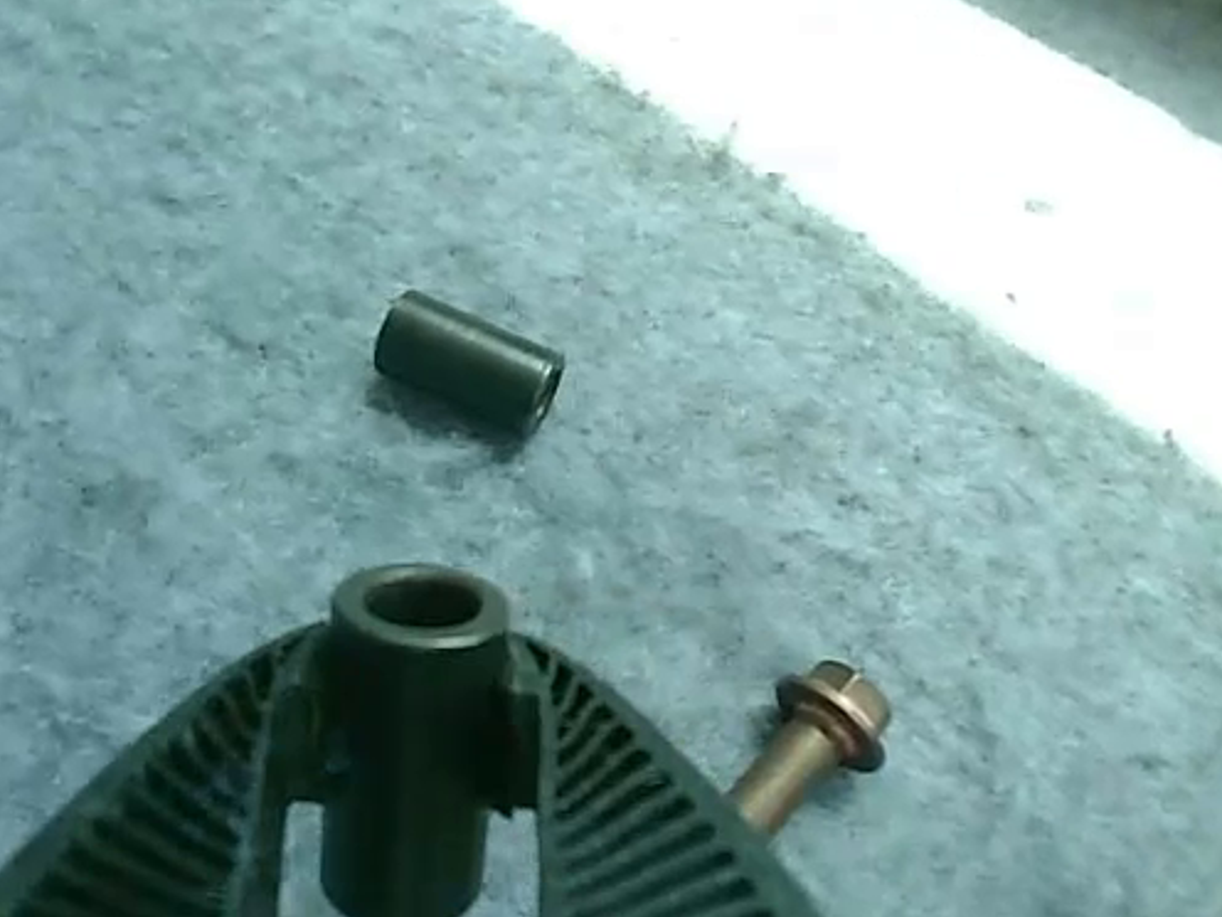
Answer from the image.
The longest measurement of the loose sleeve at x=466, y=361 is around 4 centimetres.
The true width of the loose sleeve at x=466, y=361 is 2 centimetres.
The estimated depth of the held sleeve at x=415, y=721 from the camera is 12 centimetres.
